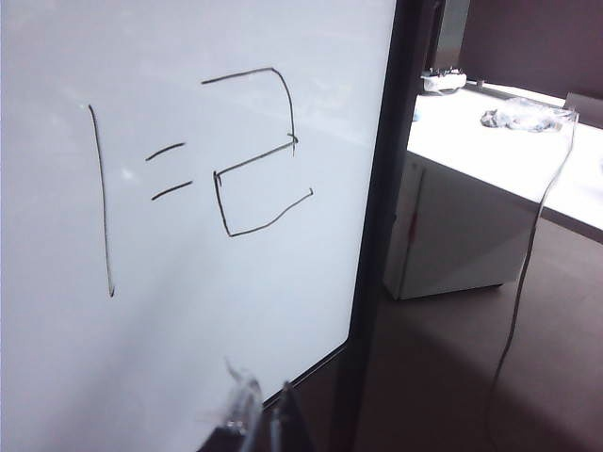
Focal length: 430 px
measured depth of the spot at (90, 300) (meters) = 0.28
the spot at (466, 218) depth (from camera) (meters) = 1.48
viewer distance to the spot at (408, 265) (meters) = 1.56
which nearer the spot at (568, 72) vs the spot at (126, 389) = spot at (126, 389)
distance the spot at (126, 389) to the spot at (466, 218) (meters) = 1.35
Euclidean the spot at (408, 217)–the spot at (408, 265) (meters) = 0.19
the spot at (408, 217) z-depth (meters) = 1.48
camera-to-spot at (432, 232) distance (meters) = 1.49
